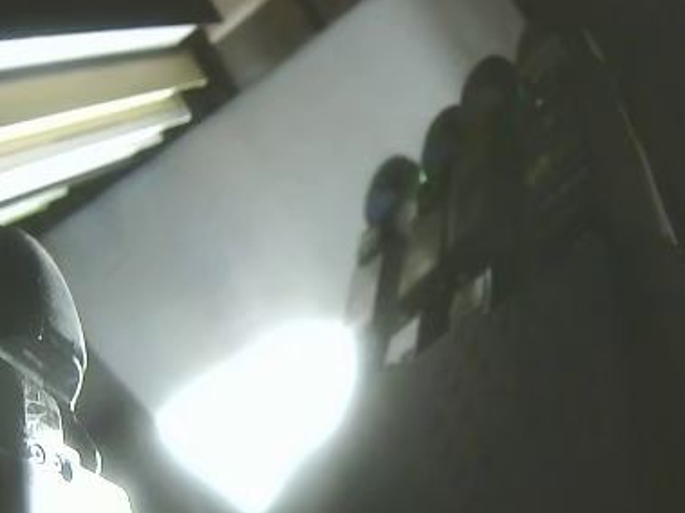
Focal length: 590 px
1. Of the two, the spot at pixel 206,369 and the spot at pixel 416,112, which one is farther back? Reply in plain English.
The spot at pixel 206,369 is the more distant one.
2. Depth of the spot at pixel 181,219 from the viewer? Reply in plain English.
57.1 cm from the camera.
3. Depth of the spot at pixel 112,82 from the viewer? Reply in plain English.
I'd estimate 31.1 cm.
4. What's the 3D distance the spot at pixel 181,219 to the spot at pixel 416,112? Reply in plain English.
They're about 25.6 cm apart.
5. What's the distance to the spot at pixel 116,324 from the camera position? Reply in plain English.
Around 67.3 cm.
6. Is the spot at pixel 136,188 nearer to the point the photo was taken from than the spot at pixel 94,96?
no
